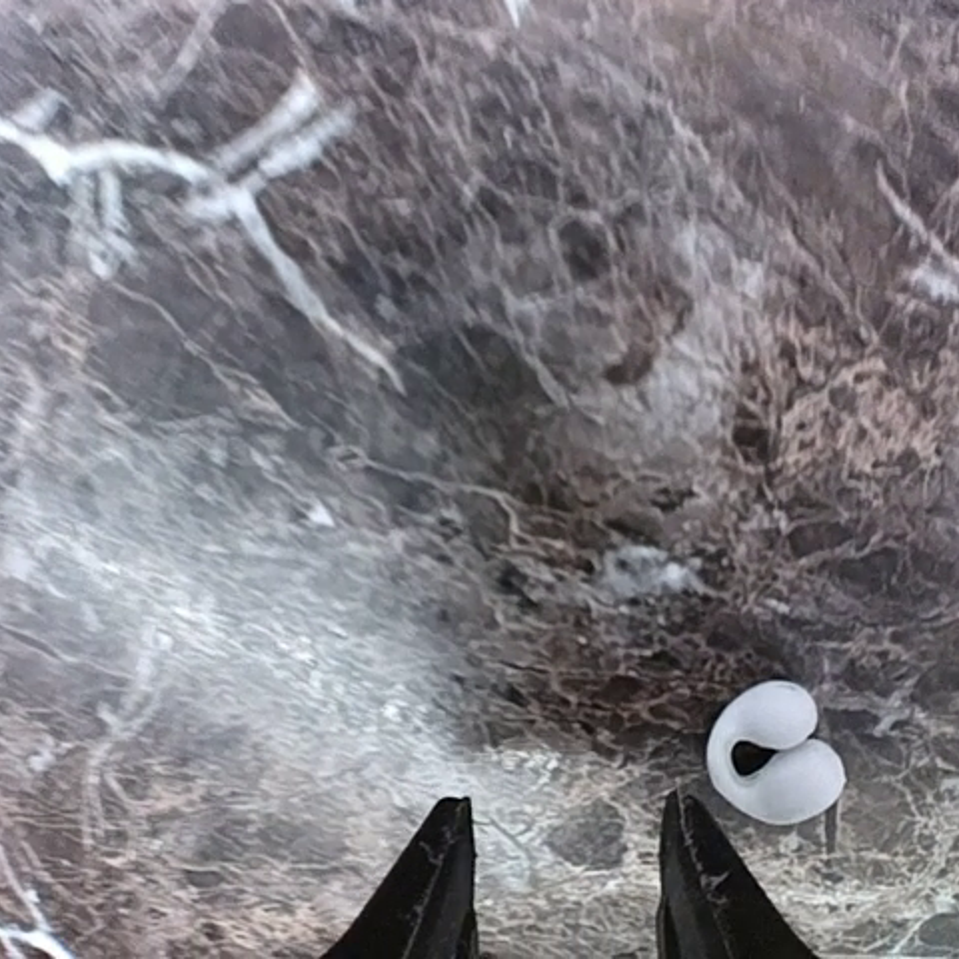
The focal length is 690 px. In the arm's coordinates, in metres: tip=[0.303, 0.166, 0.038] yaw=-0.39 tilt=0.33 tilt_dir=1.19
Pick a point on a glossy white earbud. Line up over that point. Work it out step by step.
Glossy white earbud: at (798, 784)
Going straight down, the gripper lands at: (567, 753)
Error right in the image: about 0.041 m
Error up in the image: about -0.004 m
Image right, in the arm's axes = (cos(yaw), sin(yaw)) = (cos(-0.39), sin(-0.39)) = (0.925, -0.380)
Image up, in the arm's axes = (-sin(yaw), cos(yaw)) = (0.380, 0.925)
Move = error right * image right + error up * image up = 0.041 * (0.925, -0.380) + (-0.004) * (0.380, 0.925) = (0.036, -0.019) m
New position = tip + move = (0.303, 0.166) + (0.036, -0.019) = (0.339, 0.147) m
Length of the move = sqrt(0.036^2 + (-0.019)^2) = 0.041 m
Lined up before the move (within 0.02 m)? 0.041 >= 0.02, so no
